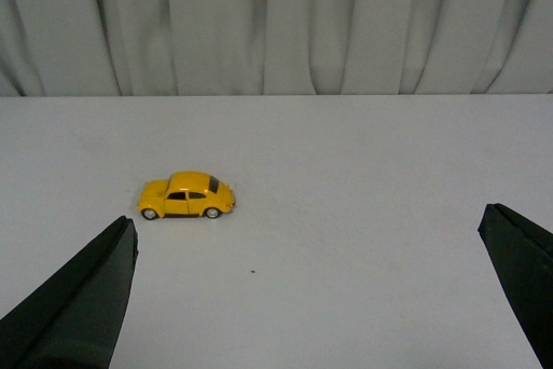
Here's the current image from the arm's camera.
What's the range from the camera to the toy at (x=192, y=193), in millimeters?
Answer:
Approximately 416 millimeters.
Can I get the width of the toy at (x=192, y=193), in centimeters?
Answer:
Approximately 4.3 centimeters.
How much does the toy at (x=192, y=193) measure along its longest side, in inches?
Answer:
Approximately 3.7 inches.
